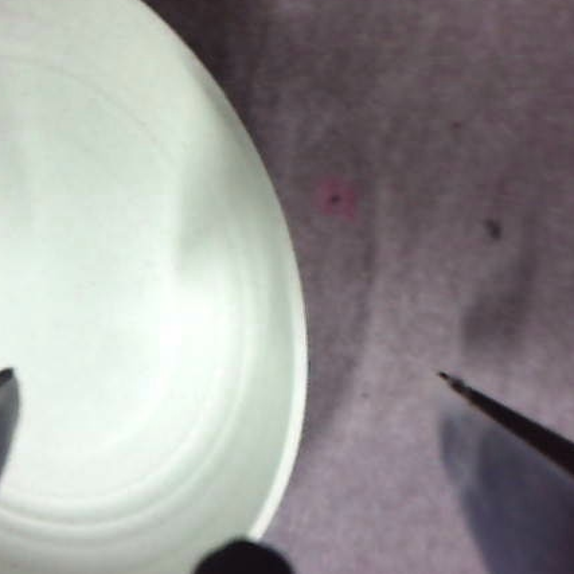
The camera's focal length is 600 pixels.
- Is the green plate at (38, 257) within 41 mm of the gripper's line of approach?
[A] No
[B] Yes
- [A]
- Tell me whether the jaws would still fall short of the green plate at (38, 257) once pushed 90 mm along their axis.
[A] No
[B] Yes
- [A]
